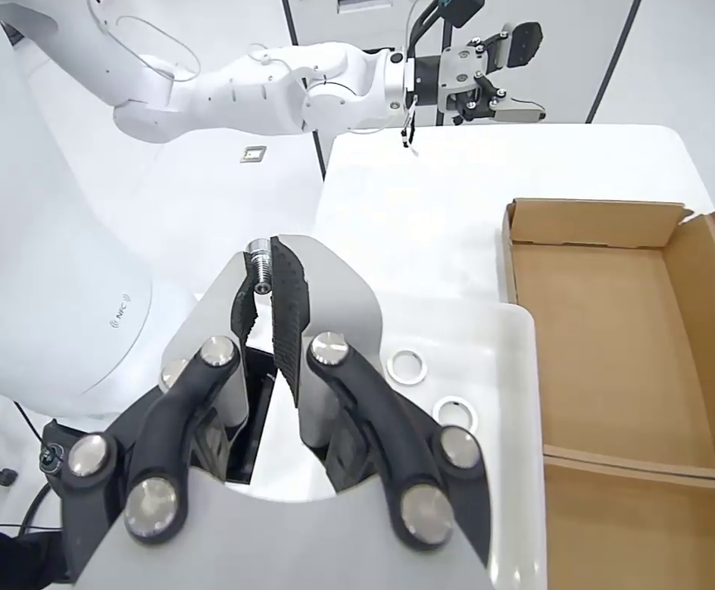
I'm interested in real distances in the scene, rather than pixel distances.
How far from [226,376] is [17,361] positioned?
346mm

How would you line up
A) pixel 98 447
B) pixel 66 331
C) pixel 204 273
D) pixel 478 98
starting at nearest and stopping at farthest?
pixel 98 447
pixel 66 331
pixel 478 98
pixel 204 273

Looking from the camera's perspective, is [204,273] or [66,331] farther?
[204,273]

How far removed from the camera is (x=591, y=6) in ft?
2.409

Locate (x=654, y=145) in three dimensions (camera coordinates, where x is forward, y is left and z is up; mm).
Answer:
(634, -490, 248)

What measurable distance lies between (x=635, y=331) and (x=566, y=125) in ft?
1.289

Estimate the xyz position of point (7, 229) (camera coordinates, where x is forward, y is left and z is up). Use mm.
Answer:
(236, 273, 49)

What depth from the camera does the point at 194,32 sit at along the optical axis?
2.597 metres

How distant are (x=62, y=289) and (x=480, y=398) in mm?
461

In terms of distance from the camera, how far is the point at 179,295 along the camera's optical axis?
0.444 metres

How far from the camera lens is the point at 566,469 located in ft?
1.242

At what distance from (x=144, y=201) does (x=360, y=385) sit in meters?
2.046

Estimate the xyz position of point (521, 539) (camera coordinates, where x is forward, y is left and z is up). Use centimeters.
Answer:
(35.7, -14.3, -21.7)

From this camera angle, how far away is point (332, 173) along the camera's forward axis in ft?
2.206

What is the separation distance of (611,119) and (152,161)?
228.2cm

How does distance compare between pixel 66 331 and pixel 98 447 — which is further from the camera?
pixel 66 331

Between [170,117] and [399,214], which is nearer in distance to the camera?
[170,117]

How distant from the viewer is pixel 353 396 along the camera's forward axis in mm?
81

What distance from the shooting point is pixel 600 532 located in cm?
39.6

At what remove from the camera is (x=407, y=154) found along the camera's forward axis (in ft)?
2.214

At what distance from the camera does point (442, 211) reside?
606mm

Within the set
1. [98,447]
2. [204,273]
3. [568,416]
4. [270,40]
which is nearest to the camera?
[98,447]

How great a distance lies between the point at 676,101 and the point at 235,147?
80.89 inches
